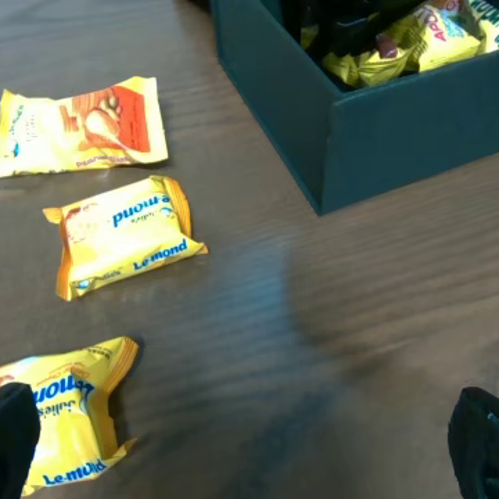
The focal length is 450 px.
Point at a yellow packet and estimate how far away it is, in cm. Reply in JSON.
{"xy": [124, 228], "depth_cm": 23.9}
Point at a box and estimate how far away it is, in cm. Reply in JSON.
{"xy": [368, 139], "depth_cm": 22.4}
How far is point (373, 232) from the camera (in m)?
0.25
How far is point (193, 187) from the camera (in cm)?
28.3
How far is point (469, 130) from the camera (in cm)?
25.0
